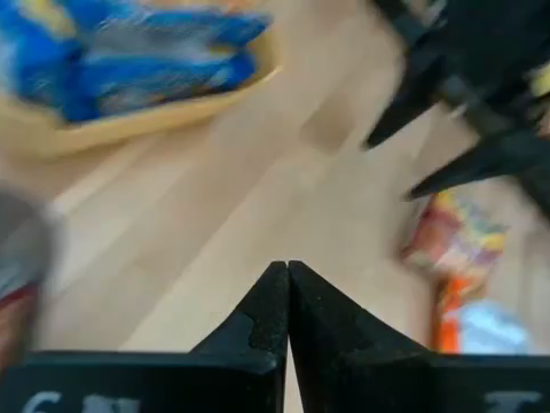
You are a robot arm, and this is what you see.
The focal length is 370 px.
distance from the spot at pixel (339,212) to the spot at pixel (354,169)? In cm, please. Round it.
6 cm
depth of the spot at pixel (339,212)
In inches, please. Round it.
15 in.
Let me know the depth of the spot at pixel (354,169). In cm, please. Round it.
Estimated at 41 cm.
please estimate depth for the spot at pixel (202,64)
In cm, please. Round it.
I'd estimate 24 cm.
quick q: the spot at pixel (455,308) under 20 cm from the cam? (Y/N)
N
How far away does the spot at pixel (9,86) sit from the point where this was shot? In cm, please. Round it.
It's about 15 cm away.
